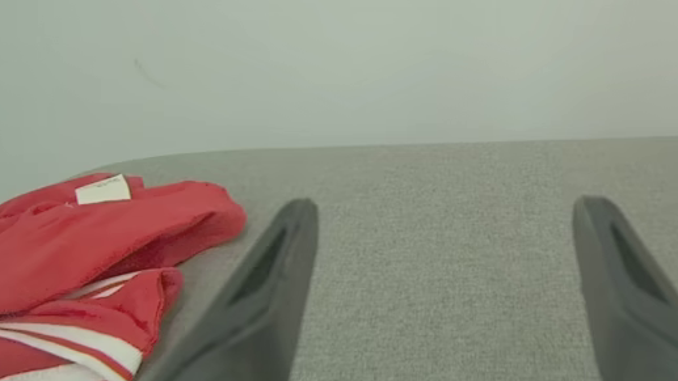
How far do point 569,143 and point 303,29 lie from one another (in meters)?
0.294

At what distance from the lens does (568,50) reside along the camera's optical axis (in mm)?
586

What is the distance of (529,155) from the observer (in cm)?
42.9

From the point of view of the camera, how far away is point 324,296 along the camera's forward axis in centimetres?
31.4

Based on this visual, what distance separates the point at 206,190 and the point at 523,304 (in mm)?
193

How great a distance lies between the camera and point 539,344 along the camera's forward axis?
0.857 ft

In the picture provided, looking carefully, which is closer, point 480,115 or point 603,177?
point 603,177

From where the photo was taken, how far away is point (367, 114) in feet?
2.123

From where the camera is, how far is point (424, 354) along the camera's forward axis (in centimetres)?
26.9

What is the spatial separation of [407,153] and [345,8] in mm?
214

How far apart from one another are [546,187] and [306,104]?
12.89 inches

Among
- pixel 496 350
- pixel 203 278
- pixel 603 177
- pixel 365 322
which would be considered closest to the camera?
pixel 496 350

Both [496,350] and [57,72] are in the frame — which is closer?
[496,350]

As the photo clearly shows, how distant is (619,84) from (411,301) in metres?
0.411

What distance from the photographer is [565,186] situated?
37.7 cm

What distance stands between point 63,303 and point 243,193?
0.151 metres

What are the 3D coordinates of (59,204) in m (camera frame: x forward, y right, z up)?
(0.377, -0.153, -0.008)

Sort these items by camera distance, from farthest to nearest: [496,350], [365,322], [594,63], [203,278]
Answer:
[594,63] → [203,278] → [365,322] → [496,350]

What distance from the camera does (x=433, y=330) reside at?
0.920 ft

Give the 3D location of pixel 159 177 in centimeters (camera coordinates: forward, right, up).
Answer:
(49.7, -13.2, 1.0)

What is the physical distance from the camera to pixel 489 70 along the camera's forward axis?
60.8 centimetres

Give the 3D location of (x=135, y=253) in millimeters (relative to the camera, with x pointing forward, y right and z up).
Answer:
(344, -103, -33)

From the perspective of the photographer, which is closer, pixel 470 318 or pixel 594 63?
pixel 470 318
